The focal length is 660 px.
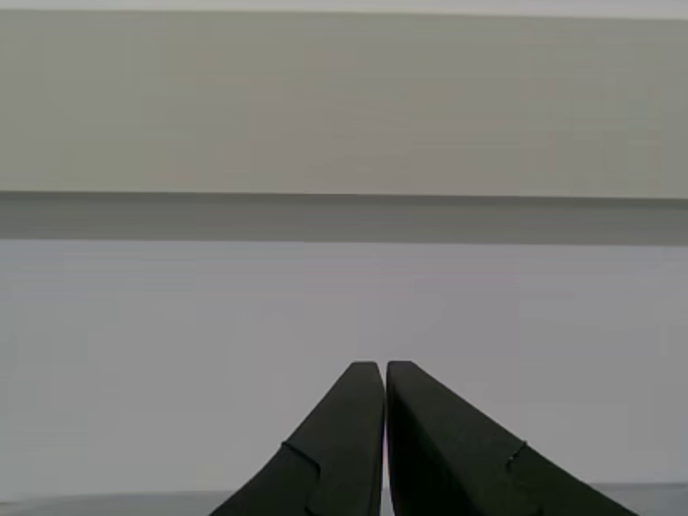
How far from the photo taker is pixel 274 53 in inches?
17.23

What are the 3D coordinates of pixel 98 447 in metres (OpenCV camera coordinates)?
(-0.216, 0.167, 0.568)

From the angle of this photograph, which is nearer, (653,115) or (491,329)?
(653,115)

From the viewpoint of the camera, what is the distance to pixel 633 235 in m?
0.53

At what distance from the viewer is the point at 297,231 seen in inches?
20.41

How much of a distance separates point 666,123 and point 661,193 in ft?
0.17

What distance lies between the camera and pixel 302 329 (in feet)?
1.79

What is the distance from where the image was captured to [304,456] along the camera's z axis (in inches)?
2.76

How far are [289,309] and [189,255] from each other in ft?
0.30

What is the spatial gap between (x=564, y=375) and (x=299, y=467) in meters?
0.55

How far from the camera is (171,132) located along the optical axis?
17.74 inches

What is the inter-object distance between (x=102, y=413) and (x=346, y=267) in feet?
0.81

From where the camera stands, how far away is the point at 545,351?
0.56 meters

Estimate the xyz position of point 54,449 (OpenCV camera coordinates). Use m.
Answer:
(-0.255, 0.169, 0.566)

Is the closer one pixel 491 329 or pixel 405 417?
pixel 405 417

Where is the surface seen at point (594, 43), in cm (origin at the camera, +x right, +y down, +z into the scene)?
(16.5, -14.2, 44.8)

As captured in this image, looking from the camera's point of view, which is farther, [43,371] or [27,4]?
[43,371]

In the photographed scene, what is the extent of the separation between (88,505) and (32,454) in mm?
67

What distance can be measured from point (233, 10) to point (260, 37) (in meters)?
0.02

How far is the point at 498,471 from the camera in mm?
67

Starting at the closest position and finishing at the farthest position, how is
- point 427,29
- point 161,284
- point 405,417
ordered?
point 405,417 < point 427,29 < point 161,284

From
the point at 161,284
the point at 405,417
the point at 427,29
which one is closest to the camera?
the point at 405,417

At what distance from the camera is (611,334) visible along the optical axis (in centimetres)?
56.0
